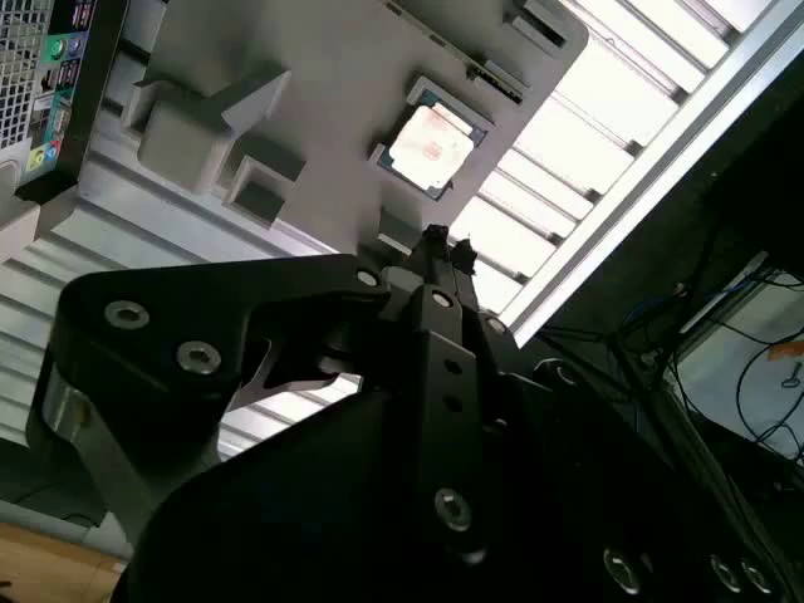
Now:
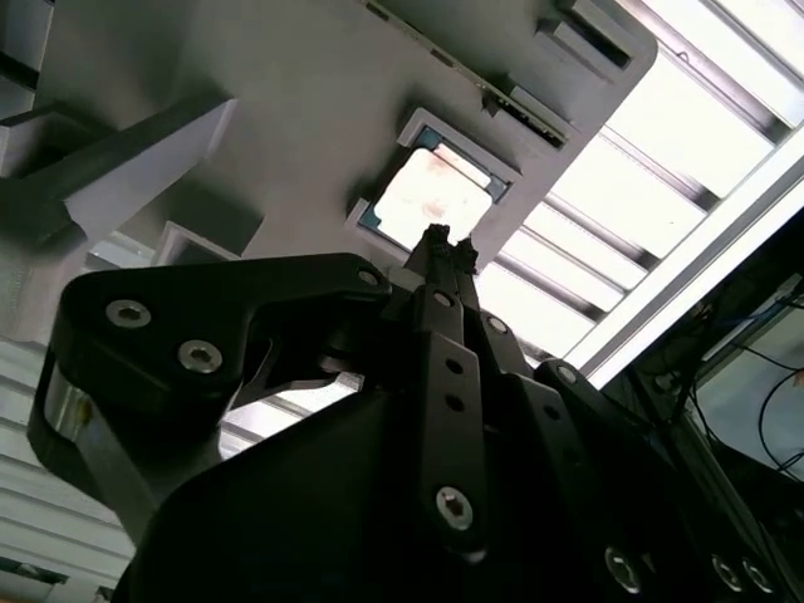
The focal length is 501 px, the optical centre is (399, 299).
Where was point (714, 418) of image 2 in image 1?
[695, 393]
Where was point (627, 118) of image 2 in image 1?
[571, 86]
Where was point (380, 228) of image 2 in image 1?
[393, 166]
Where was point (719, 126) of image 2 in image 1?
[638, 91]
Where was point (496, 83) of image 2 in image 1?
[476, 58]
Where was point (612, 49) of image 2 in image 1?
[553, 34]
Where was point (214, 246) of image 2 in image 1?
[277, 175]
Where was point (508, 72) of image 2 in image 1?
[484, 50]
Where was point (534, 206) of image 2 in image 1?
[505, 152]
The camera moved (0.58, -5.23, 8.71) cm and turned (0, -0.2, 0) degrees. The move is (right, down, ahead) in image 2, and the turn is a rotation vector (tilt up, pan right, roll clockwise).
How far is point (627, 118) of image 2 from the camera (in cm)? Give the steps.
Same point in image 1: (571, 86)
Lens distortion: small
With the camera's turn undone = (571, 86) rotated by (0, 0.2, 0) degrees = (573, 86)
Shift in x = 573 - 627 = -54 px
Pixels from centre = 573 - 399 = 174 px
Depth = (focal length * move right - pixels from centre * move ahead) / shift = (501 * 0.58 - 174 * 8.71) / (-54) = (290.58 - 1515.54) / (-54) = -1224.96 / (-54) = 22.7 cm
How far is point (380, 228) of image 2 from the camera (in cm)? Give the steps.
Same point in image 1: (393, 166)
Lens distortion: small
With the camera's turn undone = (393, 166) rotated by (0, 0.2, 0) degrees = (395, 166)
Shift in y = 166 - 228 = -62 px
Pixels from centre = 166 - 299 = -133 px
Depth = (focal length * move down - pixels from centre * move ahead) / shift = (501 * (-5.23) - (-133) * 8.71) / (-62) = (-2620.23 - (-1158.43)) / (-62) = -1461.8 / (-62) = 23.6 cm
